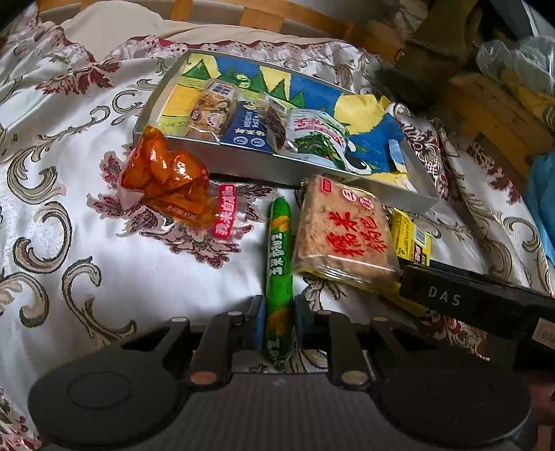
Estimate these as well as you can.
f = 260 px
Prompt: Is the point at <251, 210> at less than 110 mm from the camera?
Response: No.

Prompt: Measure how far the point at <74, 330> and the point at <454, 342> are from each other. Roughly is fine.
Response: Around 296 mm.

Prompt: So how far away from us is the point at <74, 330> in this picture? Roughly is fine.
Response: 101 mm.

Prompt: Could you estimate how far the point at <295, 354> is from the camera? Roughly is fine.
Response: The point at <295, 354> sits about 140 mm away.

